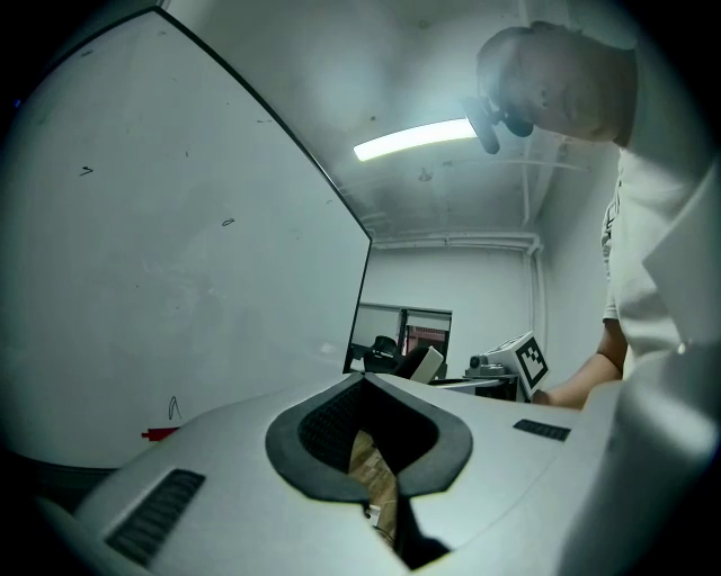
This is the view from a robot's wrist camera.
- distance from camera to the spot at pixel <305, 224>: 0.47 metres.
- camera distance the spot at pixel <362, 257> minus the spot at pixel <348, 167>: -1.48 metres.
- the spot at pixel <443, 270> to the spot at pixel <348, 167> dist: 2.17 metres.
